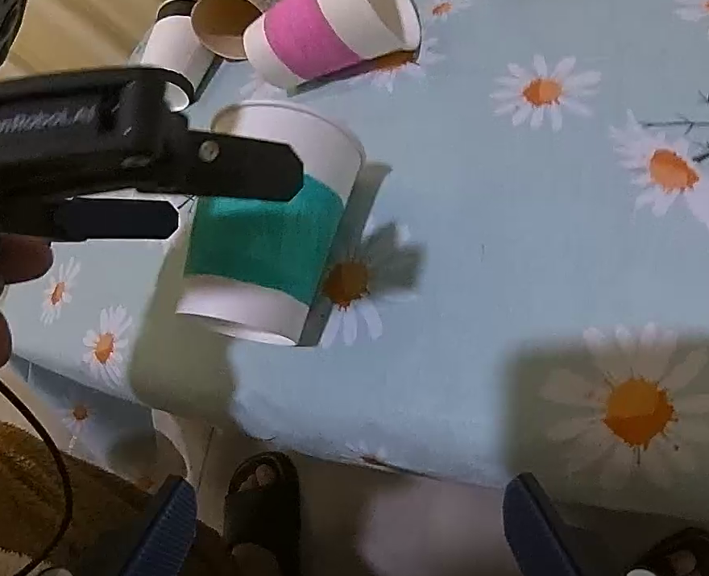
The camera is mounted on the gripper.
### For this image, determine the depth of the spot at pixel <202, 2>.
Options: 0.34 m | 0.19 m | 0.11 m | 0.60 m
0.34 m

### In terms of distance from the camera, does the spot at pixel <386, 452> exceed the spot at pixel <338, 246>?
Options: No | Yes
No

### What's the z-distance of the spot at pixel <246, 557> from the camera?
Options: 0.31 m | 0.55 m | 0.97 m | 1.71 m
0.55 m

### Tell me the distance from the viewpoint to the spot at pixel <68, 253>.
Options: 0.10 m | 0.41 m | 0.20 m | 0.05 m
0.41 m

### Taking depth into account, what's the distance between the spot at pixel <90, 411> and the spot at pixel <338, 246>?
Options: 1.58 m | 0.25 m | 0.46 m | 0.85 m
0.46 m

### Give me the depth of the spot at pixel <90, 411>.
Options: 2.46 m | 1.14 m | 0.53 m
0.53 m

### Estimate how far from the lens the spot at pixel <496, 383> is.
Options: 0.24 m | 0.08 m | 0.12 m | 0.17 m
0.17 m

